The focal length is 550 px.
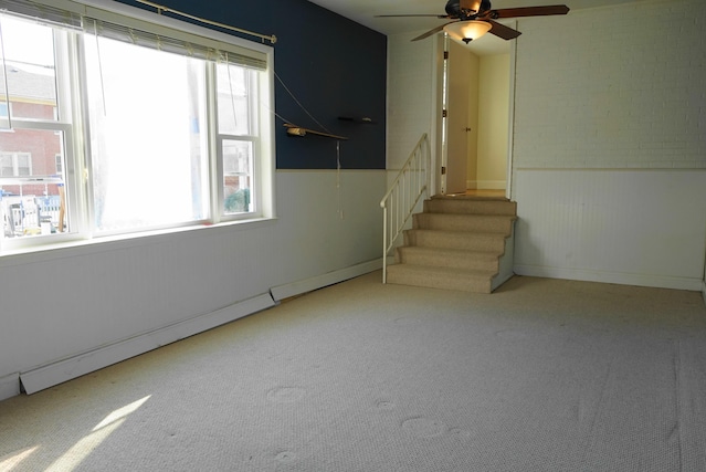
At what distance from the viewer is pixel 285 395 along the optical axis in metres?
3.03

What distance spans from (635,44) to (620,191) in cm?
149

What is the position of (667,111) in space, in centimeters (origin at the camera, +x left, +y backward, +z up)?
(-315, -547, 125)

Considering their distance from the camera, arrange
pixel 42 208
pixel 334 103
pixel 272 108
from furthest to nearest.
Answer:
pixel 334 103 > pixel 272 108 > pixel 42 208

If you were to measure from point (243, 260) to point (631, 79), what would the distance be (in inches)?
169

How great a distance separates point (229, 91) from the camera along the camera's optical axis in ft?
15.1

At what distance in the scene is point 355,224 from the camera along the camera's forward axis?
6410mm

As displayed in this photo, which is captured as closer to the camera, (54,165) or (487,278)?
(54,165)

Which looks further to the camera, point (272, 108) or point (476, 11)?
point (272, 108)

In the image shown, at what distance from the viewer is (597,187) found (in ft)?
19.3

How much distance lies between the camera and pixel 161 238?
3.94 m

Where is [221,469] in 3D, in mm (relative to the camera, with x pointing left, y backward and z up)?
(553, -2301, -981)

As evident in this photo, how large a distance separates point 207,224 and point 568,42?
424 cm

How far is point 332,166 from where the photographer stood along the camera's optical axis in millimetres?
5906

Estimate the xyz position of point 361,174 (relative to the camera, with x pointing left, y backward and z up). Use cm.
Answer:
(-10, -646, 73)

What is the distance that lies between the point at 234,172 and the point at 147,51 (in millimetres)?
1233

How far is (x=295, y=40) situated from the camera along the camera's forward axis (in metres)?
5.18

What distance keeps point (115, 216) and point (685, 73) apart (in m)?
5.35

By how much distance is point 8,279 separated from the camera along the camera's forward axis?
9.87 feet

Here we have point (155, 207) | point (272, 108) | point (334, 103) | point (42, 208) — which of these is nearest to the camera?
point (42, 208)

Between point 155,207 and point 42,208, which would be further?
point 155,207

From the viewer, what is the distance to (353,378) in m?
3.27

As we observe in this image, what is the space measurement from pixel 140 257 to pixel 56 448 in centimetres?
155
